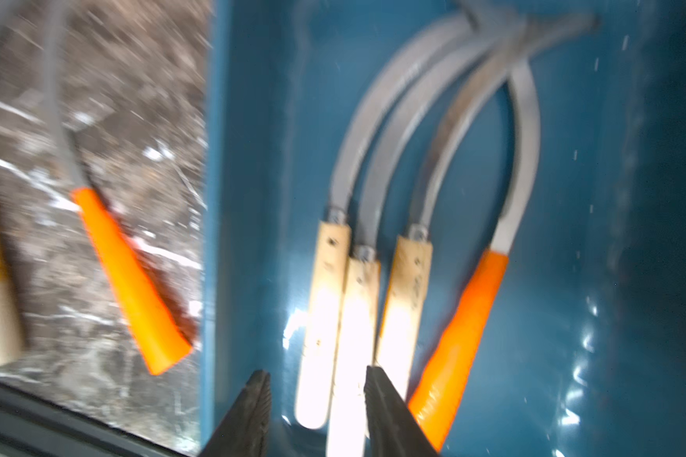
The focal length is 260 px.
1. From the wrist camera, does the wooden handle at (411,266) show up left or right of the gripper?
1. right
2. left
1.
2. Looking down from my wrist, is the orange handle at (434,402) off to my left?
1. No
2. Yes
1.
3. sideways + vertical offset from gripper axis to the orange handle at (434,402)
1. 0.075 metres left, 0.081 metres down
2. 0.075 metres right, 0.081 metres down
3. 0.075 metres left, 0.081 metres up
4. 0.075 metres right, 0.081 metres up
2.
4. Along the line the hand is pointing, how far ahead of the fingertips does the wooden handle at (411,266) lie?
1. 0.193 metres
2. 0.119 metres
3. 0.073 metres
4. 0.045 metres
3.
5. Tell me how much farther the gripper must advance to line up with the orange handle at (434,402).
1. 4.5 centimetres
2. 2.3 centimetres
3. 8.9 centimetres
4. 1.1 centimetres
1.
